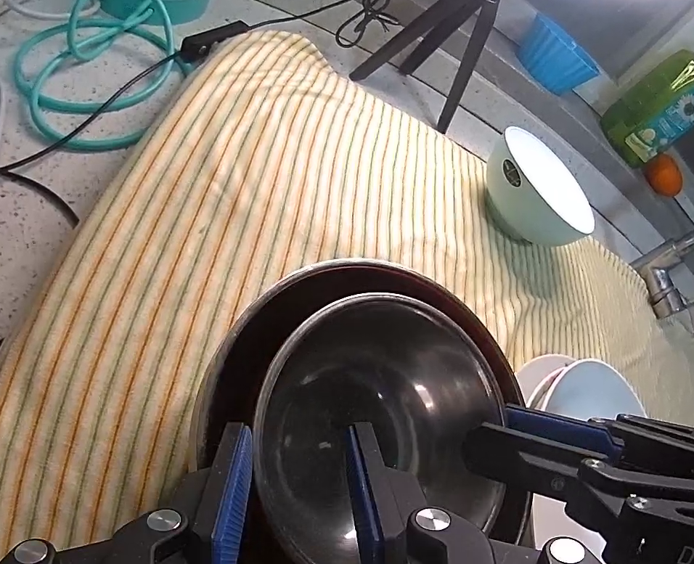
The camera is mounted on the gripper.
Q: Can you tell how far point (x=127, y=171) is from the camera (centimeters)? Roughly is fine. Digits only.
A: 22
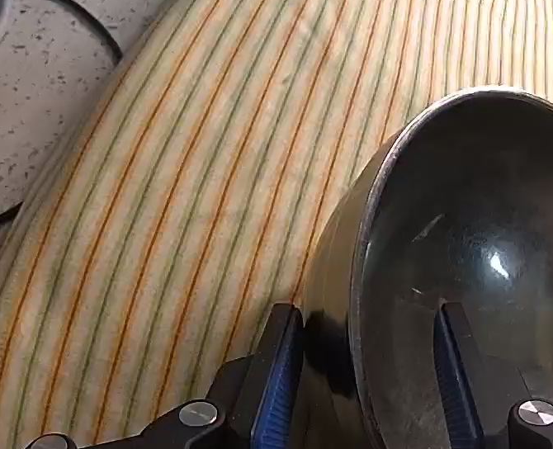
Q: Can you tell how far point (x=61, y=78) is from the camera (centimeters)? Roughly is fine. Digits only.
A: 20
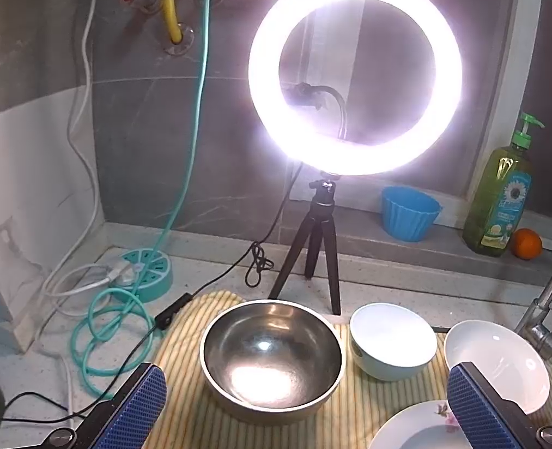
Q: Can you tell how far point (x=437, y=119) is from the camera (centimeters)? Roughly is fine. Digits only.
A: 38
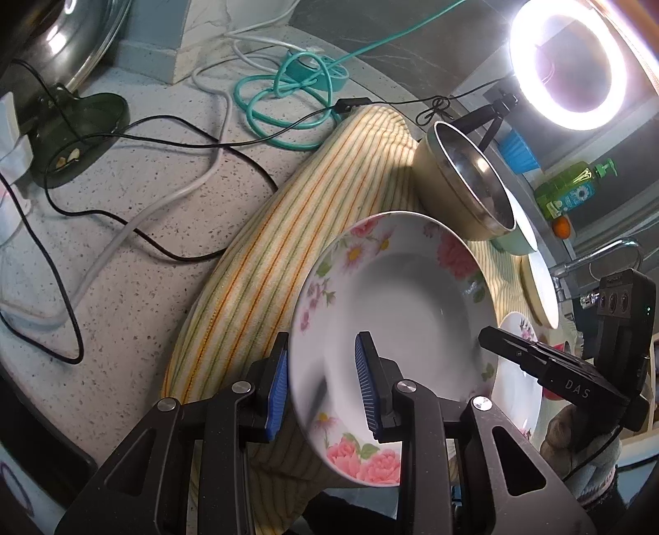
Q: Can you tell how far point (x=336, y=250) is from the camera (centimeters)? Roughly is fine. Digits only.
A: 13
